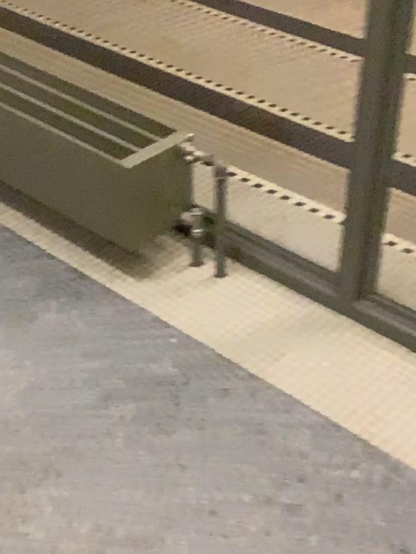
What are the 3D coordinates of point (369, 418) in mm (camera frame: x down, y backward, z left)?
(257, -1976, -292)

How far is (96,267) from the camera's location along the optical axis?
2.33m

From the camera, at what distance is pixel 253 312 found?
222cm

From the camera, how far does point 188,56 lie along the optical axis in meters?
3.30

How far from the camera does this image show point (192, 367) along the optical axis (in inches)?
81.6

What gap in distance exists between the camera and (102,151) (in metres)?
2.21

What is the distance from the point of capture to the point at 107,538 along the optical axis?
1.73m

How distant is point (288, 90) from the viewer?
3095 millimetres

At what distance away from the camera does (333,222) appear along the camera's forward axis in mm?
2544

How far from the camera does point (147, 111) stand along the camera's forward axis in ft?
9.96
